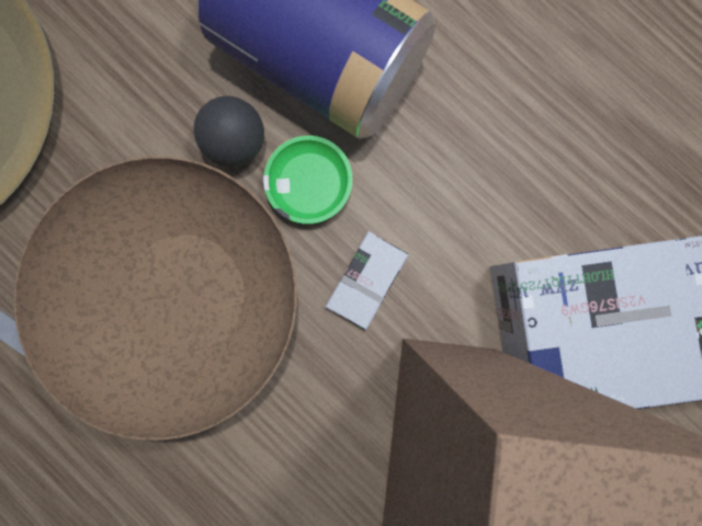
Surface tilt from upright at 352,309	90 deg
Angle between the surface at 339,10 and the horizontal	2 deg
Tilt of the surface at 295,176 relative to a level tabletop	0 deg
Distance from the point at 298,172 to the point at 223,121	0.06 m
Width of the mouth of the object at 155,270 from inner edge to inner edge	0.14 m
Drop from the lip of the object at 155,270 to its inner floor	0.04 m
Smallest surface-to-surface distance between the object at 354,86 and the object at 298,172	0.01 m
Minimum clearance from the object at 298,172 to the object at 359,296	0.02 m
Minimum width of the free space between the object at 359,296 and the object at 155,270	0.03 m
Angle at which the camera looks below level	87 deg
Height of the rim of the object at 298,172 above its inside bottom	0.01 m
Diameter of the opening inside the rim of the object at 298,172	0.05 m
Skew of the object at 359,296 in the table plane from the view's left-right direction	60 deg
